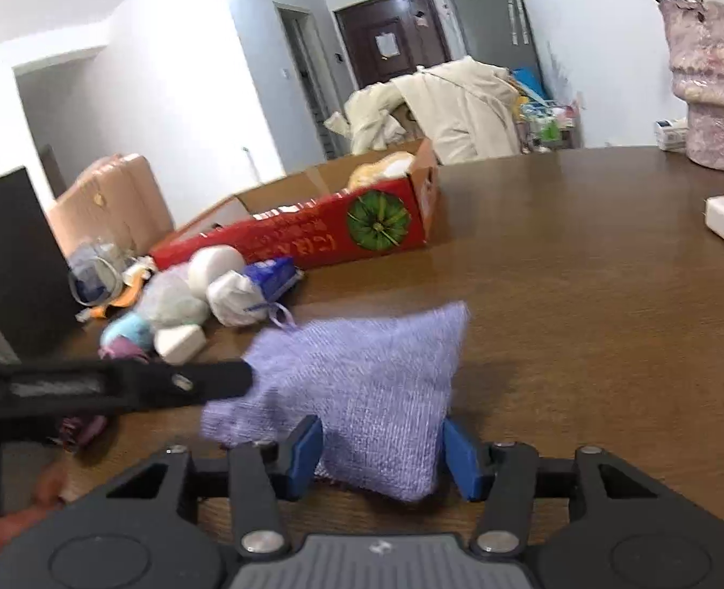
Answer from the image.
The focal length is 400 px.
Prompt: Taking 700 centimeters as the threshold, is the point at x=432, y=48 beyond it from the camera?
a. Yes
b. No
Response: b

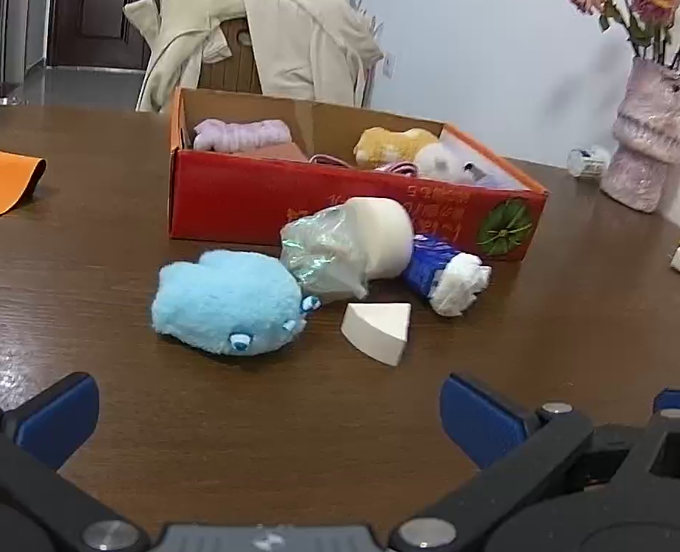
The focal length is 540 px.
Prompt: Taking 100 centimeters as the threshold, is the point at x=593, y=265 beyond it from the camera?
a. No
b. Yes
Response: a

